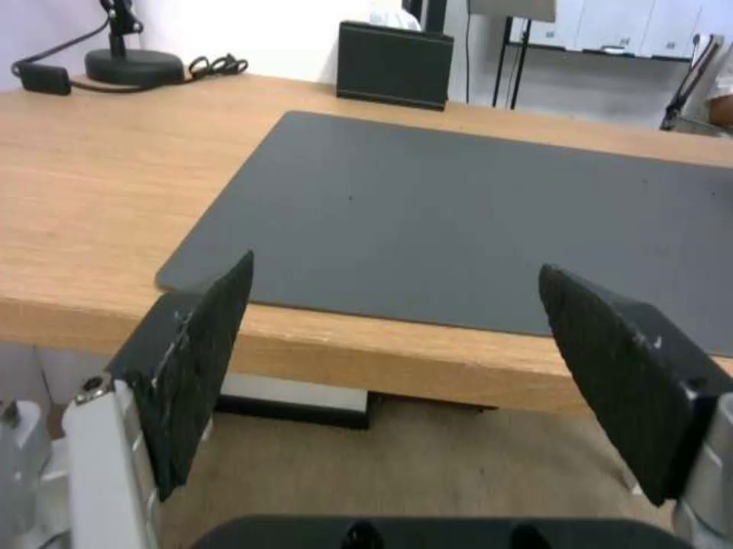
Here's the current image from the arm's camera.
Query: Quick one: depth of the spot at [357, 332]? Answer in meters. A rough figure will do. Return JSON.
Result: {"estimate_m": 0.23}
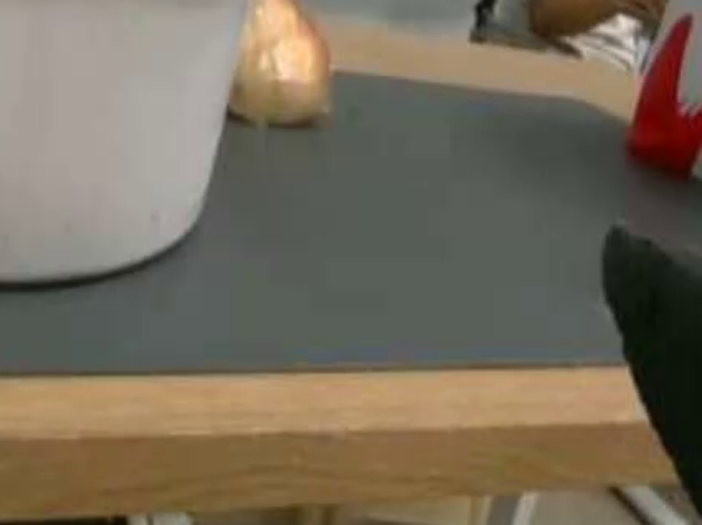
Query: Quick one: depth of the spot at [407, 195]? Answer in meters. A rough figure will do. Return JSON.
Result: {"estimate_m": 0.46}
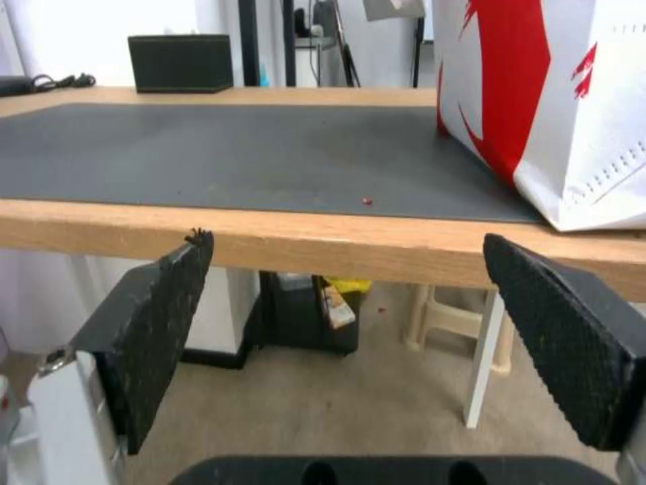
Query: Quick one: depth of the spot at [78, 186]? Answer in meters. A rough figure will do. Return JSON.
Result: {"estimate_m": 0.33}
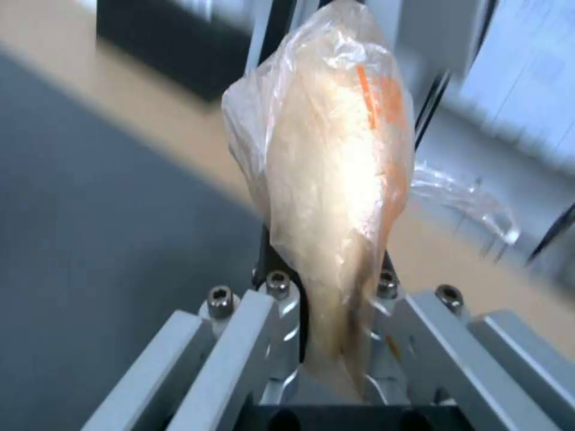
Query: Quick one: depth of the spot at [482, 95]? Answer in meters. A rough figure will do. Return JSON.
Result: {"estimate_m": 2.15}
